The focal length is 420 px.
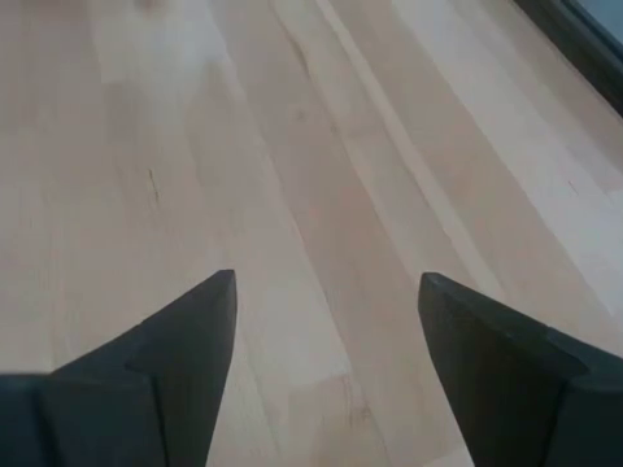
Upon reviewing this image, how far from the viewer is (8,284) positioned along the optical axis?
21.8 centimetres

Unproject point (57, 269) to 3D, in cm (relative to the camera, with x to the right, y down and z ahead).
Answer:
(-13.9, 2.0, 22.4)

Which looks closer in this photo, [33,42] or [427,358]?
[427,358]

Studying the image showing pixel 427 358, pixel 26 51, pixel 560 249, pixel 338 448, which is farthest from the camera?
pixel 26 51

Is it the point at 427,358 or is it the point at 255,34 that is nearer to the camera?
the point at 427,358

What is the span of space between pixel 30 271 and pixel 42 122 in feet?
0.361

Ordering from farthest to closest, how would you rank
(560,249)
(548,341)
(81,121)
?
(81,121) > (560,249) > (548,341)

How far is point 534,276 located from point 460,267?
41mm

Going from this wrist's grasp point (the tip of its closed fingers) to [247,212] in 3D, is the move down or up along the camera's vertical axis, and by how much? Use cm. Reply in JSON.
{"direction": "up", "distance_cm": 3.1}

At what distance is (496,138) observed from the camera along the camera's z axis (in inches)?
11.29

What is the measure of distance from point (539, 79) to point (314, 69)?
16.5 cm

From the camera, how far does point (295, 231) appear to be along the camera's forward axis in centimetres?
24.4

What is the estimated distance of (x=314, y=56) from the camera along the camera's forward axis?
0.315m

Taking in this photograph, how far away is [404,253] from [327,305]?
0.054m

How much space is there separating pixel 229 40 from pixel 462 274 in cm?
23.8

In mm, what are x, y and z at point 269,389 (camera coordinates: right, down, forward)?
(-21, 75, 203)

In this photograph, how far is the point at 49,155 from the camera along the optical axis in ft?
0.849

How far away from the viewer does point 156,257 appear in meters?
0.231

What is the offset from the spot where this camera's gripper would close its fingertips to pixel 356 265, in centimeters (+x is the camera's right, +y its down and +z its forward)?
(2.0, -0.1, 12.7)

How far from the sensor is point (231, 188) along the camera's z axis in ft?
0.838

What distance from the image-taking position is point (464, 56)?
32.3 cm

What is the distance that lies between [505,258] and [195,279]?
0.571 feet

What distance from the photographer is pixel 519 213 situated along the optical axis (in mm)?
259

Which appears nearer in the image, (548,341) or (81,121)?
(548,341)

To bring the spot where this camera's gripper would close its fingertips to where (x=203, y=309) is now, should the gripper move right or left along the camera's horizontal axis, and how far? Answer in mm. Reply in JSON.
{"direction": "left", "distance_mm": 26}

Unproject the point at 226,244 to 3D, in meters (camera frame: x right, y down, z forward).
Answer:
(-0.048, 0.006, 0.238)

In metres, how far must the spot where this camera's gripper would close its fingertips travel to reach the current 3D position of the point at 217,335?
0.034
